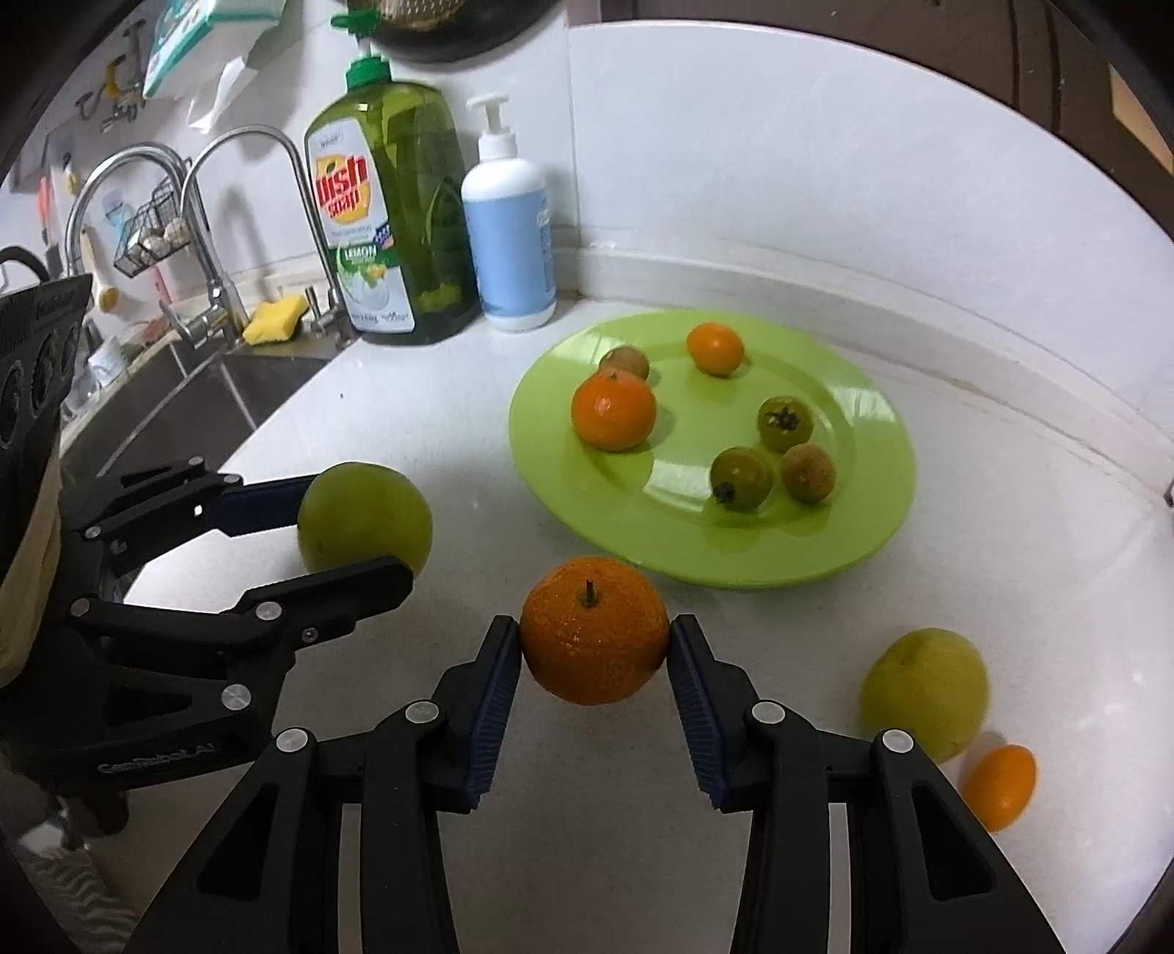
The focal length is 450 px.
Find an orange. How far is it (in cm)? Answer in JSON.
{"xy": [593, 627], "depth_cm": 10.4}
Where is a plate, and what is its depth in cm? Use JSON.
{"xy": [646, 505], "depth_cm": 19.8}
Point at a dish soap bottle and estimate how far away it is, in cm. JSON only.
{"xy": [385, 164], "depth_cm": 21.2}
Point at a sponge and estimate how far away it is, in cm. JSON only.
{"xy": [275, 319], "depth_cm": 41.1}
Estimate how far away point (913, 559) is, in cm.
17.9
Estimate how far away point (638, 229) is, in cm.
31.7
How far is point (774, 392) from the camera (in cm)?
25.5
